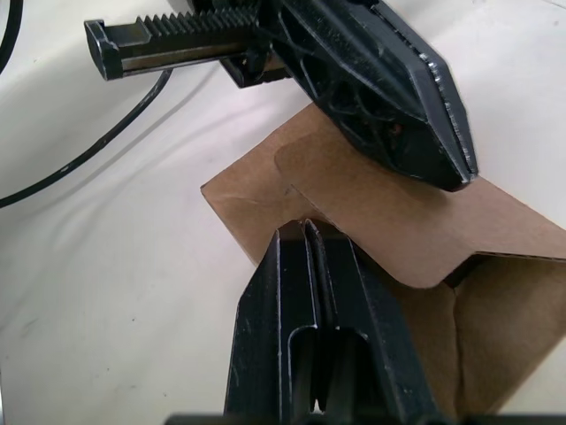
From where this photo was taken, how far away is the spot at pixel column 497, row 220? 0.089 m
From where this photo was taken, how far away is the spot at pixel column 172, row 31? 0.107 m
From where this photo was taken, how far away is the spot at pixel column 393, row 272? 0.081 m
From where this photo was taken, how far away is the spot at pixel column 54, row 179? 0.238 m
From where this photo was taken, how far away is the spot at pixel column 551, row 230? 0.087 m
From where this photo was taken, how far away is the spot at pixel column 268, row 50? 0.116 m
